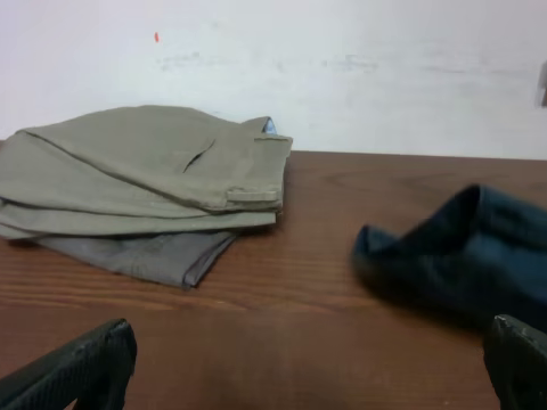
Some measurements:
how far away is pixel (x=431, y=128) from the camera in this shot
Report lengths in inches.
22.2 in
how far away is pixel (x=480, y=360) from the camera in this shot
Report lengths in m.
0.270 m
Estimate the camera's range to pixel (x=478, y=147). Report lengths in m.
0.576 m
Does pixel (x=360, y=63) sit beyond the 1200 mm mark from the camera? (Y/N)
N
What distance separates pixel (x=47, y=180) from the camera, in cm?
36.7 cm
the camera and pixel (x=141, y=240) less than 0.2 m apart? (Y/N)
N
